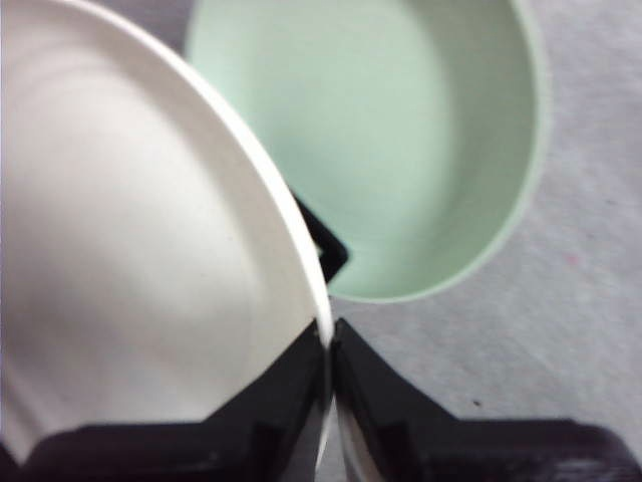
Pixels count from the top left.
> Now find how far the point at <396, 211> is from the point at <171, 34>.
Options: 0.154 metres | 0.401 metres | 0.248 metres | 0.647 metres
0.248 metres
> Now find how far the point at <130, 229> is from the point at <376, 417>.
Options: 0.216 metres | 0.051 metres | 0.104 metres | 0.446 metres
0.104 metres
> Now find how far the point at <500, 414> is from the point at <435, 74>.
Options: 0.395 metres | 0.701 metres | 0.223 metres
0.223 metres
